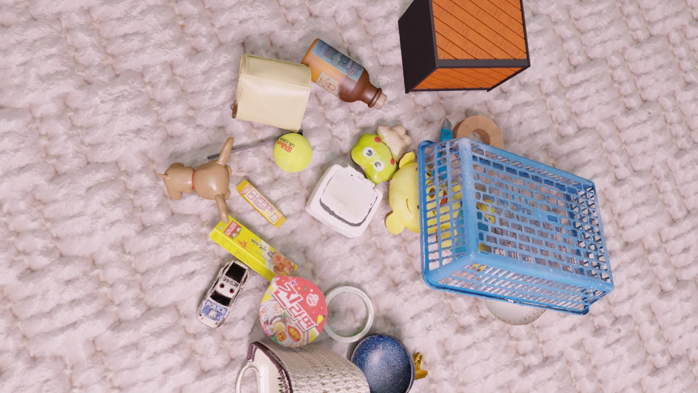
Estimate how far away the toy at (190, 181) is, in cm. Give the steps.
Opposite edges: (228, 137), (227, 222)
Real size ≈ 13.2 cm
Size in pixels = √((228 - 227)² + (222 - 137)²) = 85 px
Focal length ≈ 500 px
Depth = focal length · real size / size in pixels = 500 · 13.2 / 85 = 77.6 cm
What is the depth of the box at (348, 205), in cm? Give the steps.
Opposite edges: (317, 182), (373, 217)
Real size ≈ 11.0 cm
Size in pixels = √((373 - 317)² + (217 - 182)²) = 66 px
Depth = focal length · real size / size in pixels = 500 · 11.0 / 66 = 83.3 cm
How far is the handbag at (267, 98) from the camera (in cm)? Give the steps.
Opposite edges: (236, 85), (308, 100)
Real size ≈ 11.9 cm
Size in pixels = √((308 - 236)² + (100 - 85)²) = 74 px
Depth = focal length · real size / size in pixels = 500 · 11.9 / 74 = 80.4 cm
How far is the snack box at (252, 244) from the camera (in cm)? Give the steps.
Opposite edges: (219, 221), (292, 275)
Real size ≈ 14.8 cm
Size in pixels = √((292 - 219)² + (275 - 221)²) = 91 px
Depth = focal length · real size / size in pixels = 500 · 14.8 / 91 = 81.3 cm
